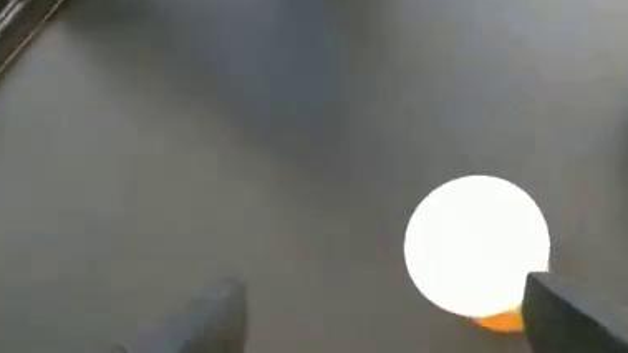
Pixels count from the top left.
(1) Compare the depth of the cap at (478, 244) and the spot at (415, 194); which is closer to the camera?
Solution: The cap at (478, 244)
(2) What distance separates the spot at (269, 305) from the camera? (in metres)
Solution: 0.27 m
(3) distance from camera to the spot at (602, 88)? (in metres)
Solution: 0.24 m
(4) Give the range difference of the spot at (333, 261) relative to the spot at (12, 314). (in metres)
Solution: -0.10 m
